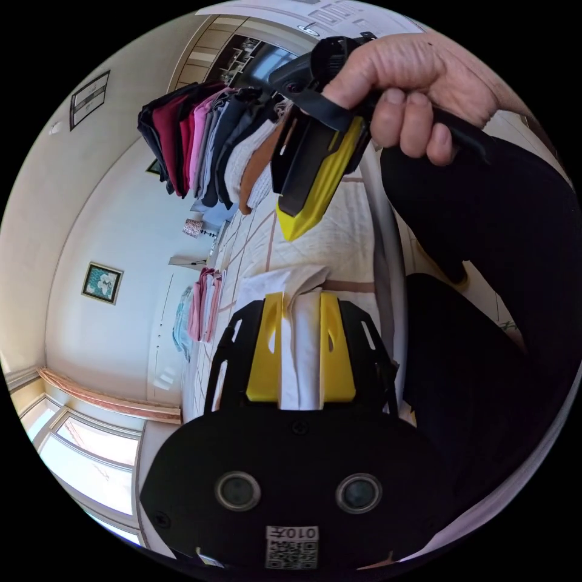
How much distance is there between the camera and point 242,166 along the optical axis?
1.349ft

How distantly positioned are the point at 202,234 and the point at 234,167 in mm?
2384

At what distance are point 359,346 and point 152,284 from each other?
2725mm

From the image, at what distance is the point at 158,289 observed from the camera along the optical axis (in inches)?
76.87

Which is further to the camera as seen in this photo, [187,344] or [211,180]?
[187,344]

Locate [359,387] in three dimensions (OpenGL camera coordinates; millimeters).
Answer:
(28, -38, -63)

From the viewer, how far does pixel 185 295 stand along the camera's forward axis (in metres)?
1.967

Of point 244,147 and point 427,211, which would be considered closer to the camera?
point 427,211

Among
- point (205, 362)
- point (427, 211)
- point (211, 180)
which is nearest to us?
point (427, 211)

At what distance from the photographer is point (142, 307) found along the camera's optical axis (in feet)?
5.916

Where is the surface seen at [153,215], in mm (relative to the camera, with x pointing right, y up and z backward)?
(-2155, 1243, -1900)

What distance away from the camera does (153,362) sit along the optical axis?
1.778 m

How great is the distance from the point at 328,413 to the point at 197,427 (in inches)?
1.83

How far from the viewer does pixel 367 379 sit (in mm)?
66

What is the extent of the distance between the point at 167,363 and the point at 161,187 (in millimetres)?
2771

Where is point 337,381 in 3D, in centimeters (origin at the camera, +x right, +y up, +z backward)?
(1.9, -3.6, -6.6)

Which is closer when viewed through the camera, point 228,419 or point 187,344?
point 228,419

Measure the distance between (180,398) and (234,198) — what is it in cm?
258.0

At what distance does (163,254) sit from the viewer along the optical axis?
6.634ft

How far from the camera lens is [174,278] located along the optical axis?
6.769 feet

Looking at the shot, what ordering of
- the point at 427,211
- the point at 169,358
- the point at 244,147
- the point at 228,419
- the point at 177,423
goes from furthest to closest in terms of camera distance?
1. the point at 169,358
2. the point at 177,423
3. the point at 244,147
4. the point at 427,211
5. the point at 228,419

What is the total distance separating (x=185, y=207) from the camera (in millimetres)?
2207

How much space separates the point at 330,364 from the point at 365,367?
0.66 inches
